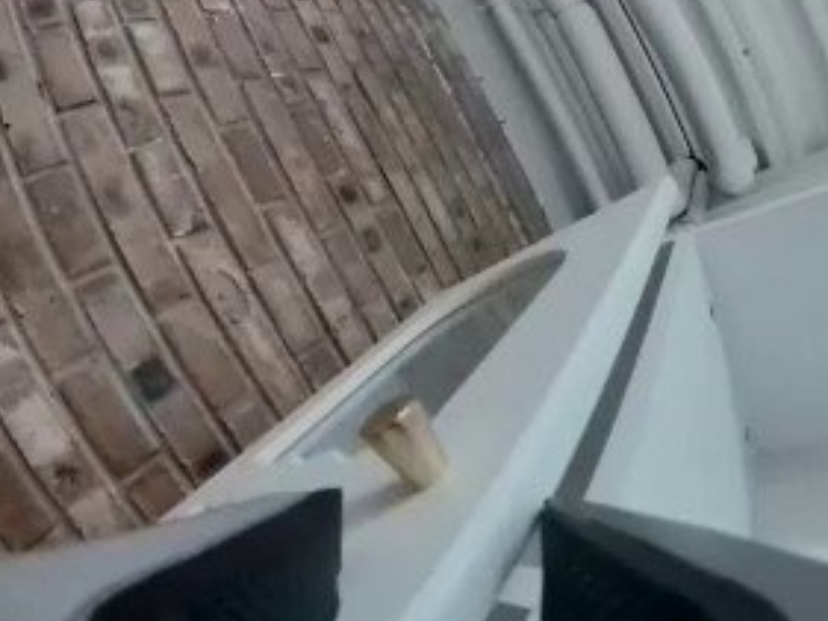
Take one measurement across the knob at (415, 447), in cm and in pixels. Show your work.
Real span ≈ 2.4 cm
Edges: (378, 410), (443, 475)
Apparent span = √((443 - 378)² + (475 - 410)²) = 92 px
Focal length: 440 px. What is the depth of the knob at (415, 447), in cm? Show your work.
Depth = focal length × real span / apparent span = 440 × 2.4 / 92 = 11.5 cm
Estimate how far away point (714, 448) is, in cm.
20.9
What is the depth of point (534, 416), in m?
0.115
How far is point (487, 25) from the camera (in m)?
0.972
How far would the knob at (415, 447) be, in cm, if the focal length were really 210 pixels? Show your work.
Depth = focal length × real span / apparent span = 210 × 2.4 / 92 = 5.5 cm
